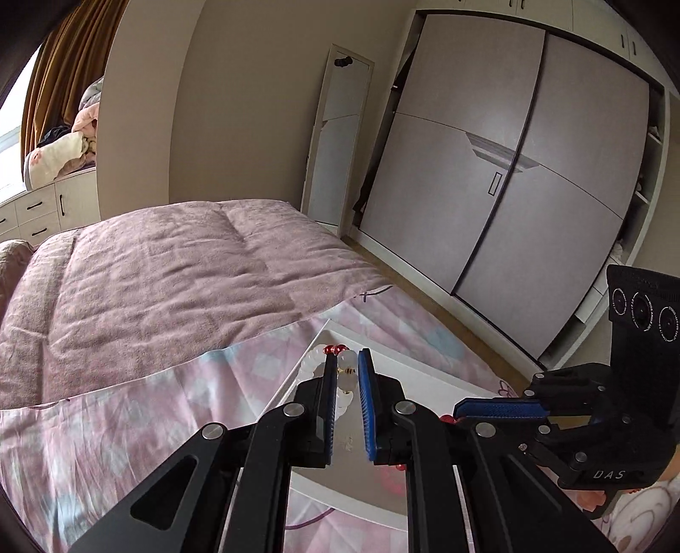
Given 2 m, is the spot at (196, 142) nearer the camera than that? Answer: Yes
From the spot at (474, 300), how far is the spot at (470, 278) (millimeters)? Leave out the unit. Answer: 145
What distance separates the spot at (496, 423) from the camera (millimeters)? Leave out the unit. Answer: 104
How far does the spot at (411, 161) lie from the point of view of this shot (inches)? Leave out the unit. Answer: 60.7
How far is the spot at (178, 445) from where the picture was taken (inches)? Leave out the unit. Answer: 8.6
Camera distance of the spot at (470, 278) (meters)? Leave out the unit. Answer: 1.484
